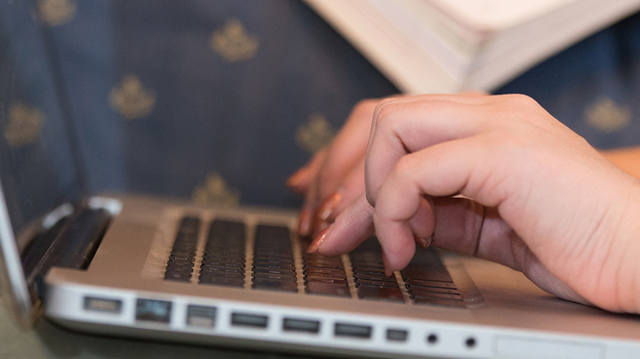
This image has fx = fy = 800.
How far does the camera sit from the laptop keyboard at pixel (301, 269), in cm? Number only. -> 27.8
